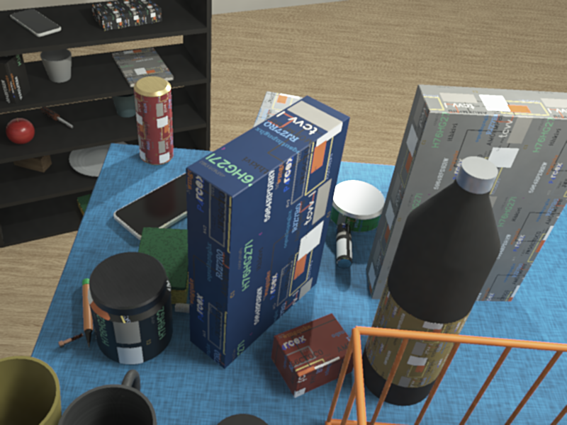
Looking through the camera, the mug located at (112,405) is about 57 cm away.
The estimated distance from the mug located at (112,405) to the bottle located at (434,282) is 33 cm.
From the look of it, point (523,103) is 61 cm from the camera.
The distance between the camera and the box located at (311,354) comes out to 65 cm.
